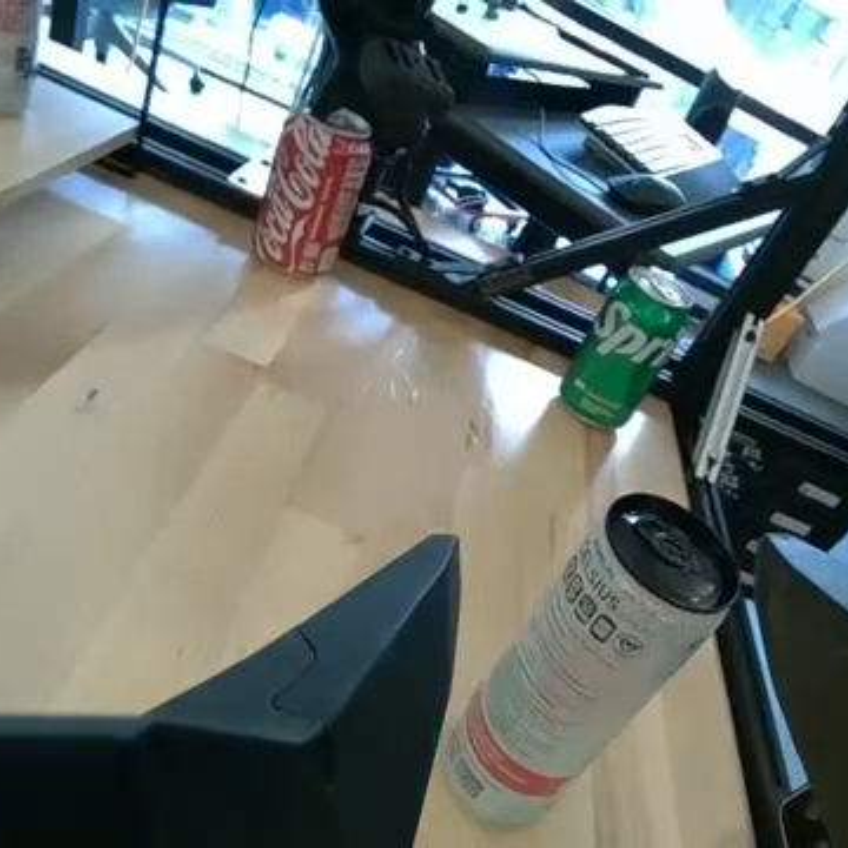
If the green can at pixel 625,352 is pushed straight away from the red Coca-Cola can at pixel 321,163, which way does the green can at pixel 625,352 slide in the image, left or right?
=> right
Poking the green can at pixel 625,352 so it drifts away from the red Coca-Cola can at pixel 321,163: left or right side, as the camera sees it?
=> left
